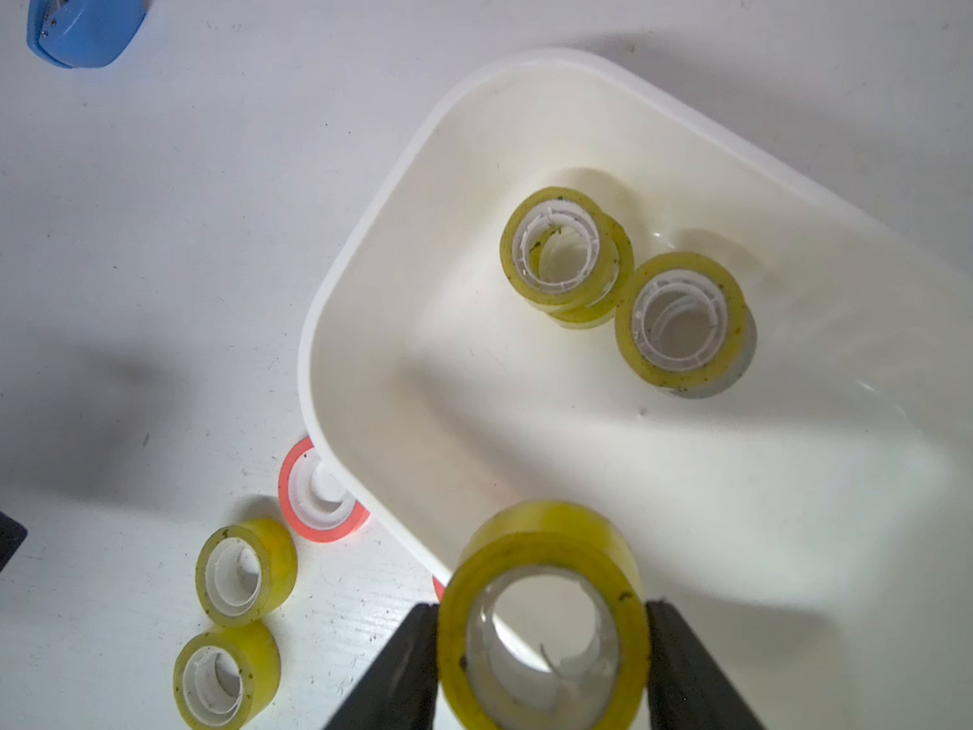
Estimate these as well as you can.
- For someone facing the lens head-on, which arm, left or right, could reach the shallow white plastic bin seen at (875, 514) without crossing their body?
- left
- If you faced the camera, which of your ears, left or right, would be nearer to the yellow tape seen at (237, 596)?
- right
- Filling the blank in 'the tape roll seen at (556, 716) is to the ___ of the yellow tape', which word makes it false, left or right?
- left
